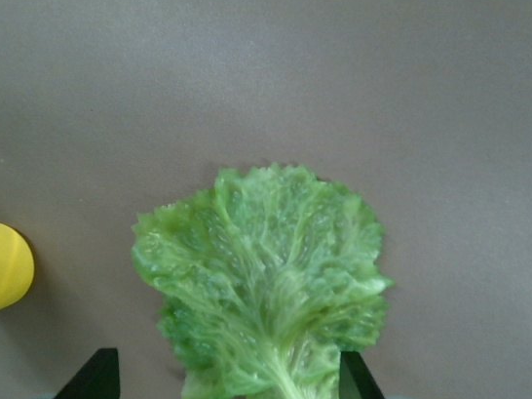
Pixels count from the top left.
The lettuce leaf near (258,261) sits 44 millimeters from the gripper's fingertips.
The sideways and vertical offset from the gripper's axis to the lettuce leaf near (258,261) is 11 millimeters to the right and 41 millimeters up.
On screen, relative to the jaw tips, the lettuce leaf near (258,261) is higher.
